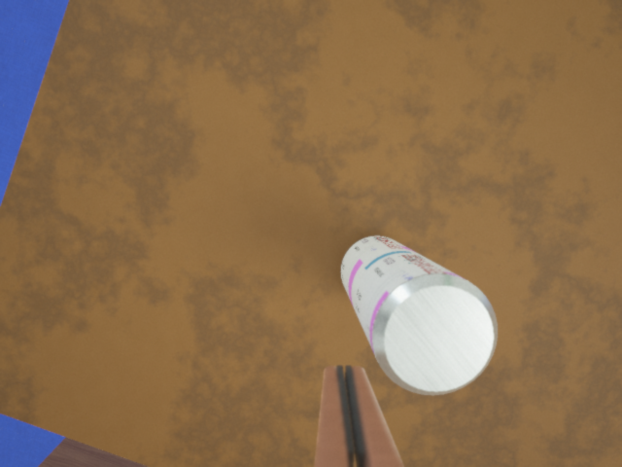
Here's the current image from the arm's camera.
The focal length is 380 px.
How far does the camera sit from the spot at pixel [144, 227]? around 0.279 m
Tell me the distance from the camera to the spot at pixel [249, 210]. around 0.280 m
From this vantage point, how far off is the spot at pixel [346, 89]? around 0.271 m
